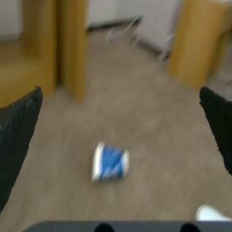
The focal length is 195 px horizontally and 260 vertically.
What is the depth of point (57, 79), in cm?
102.9
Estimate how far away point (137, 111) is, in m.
0.958
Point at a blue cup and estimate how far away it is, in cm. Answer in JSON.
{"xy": [110, 161], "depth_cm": 66.4}
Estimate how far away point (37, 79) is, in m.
0.884
